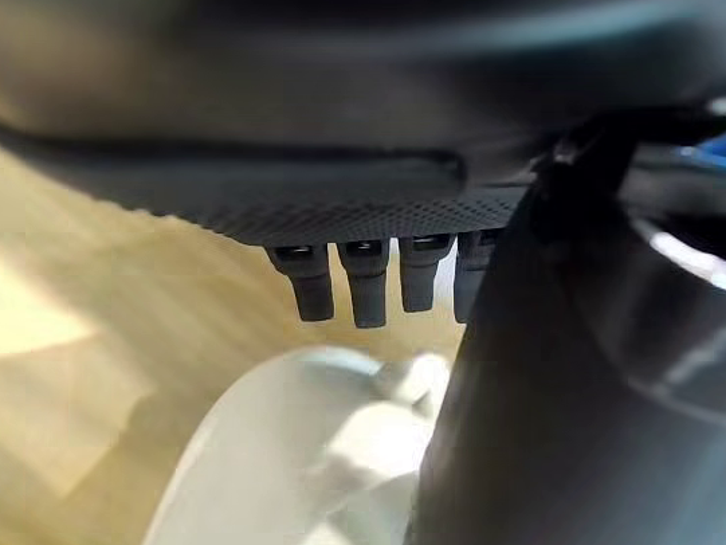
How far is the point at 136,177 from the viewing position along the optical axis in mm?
62

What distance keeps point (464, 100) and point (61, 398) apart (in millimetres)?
122

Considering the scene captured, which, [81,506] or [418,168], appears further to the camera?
[81,506]

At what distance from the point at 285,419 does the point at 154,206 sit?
0.304ft

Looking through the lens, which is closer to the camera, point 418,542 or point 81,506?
point 418,542

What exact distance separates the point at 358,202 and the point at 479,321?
30 mm

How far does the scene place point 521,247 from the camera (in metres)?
0.052

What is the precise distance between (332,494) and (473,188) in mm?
101

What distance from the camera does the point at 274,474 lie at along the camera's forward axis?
0.125 meters

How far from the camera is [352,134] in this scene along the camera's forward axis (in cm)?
5.7

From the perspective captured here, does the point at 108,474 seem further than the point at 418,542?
Yes

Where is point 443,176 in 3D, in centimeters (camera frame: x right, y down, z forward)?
(1.3, -1.5, 6.4)

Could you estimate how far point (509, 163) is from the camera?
6.0 centimetres

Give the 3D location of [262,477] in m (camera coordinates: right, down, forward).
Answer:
(-0.030, 0.061, 0.124)

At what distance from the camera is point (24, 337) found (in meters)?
0.112

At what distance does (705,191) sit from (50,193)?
16.4cm

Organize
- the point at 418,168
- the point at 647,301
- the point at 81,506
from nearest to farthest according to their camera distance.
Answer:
the point at 647,301
the point at 418,168
the point at 81,506

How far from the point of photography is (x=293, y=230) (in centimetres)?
8.6

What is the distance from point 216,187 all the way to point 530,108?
1.86 inches

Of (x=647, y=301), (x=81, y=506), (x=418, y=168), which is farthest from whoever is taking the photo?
(x=81, y=506)

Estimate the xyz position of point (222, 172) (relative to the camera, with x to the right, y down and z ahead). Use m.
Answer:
(-0.021, -0.015, 0.063)

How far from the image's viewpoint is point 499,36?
46 mm

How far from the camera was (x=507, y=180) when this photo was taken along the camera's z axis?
2.57 inches
